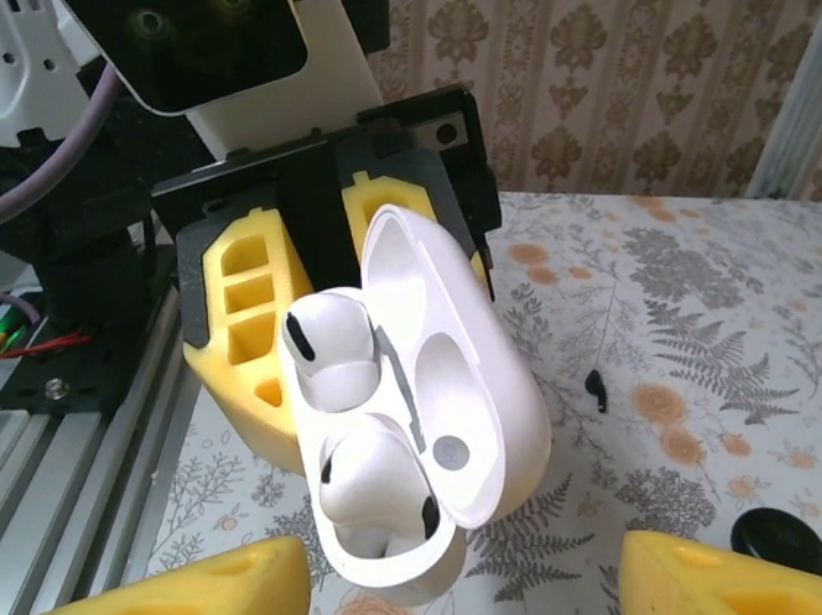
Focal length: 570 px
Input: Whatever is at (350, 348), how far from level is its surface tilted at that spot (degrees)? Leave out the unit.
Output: 55
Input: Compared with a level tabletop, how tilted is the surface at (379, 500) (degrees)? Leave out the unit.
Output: 67
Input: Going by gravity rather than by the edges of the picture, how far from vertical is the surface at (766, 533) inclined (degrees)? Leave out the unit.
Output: 82
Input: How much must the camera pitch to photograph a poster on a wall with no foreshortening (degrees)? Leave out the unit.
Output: 35
